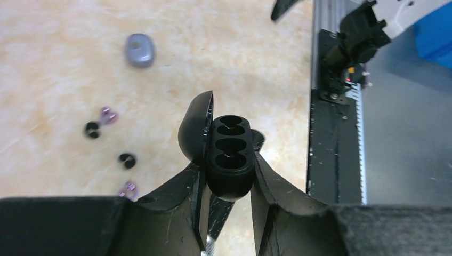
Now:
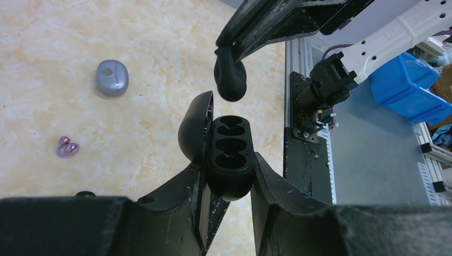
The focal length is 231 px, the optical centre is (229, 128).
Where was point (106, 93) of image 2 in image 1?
[136, 65]
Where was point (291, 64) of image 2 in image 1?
[320, 22]
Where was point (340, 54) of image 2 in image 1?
[373, 2]
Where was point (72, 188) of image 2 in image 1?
[116, 150]
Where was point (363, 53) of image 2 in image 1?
[398, 0]
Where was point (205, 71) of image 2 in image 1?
[228, 37]
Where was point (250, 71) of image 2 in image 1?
[275, 33]
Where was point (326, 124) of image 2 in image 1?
[357, 84]
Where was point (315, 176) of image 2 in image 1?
[343, 137]
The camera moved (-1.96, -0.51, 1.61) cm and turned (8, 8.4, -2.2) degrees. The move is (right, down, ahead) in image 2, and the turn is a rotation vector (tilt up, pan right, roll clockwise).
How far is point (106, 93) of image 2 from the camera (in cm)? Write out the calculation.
Match in image 1: (136, 65)
Lens distortion: small
With the camera's turn undone = (136, 65) rotated by (-8, -8.4, 2.2) degrees = (99, 91)
Shift in x = 99 − 106 = -7 px, too small to triangulate
Depth ≈ 37.1 cm
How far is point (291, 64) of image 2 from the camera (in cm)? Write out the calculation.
Match in image 1: (320, 22)
Lens distortion: small
With the camera's turn undone = (320, 22) rotated by (-8, -8.4, 2.2) degrees = (282, 65)
Shift in x = 282 − 291 = -9 px, too small to triangulate
Depth ≈ 63.2 cm
